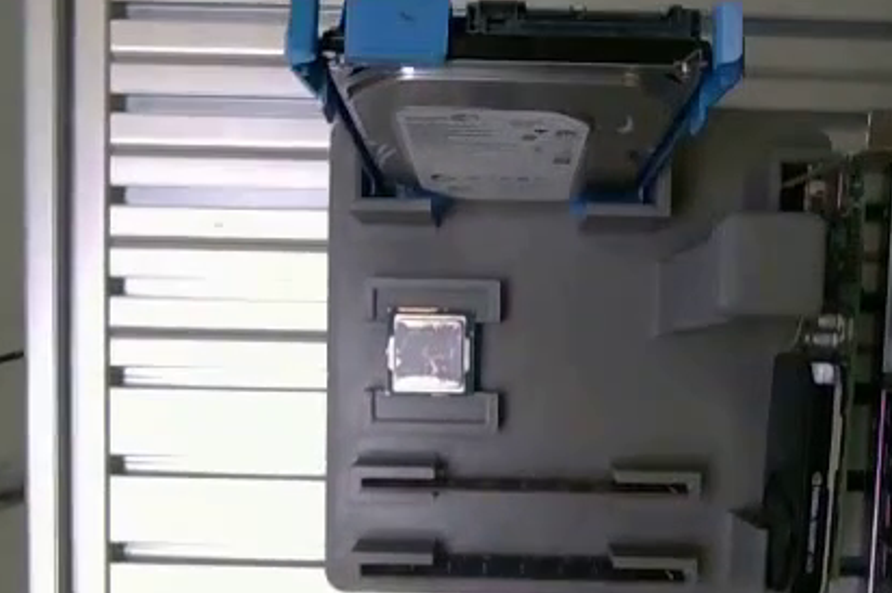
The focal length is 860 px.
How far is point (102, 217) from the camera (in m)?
0.369
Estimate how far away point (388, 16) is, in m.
0.213
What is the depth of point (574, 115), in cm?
24.7
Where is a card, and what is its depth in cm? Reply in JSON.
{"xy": [806, 477], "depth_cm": 30.2}
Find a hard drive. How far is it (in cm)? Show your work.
Position in the image: (501, 128)
Opposite edges: (308, 84), (708, 109)
Span in pixels = √((708 − 308)² + (109 − 84)²) = 401 px
Physical span ≈ 11.1 cm
Distance = focal length × physical span / span in pixels = 860 × 11.1 / 401 = 23.8 cm
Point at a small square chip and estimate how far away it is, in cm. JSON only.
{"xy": [431, 347], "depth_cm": 35.5}
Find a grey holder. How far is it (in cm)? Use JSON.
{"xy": [568, 381], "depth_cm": 36.7}
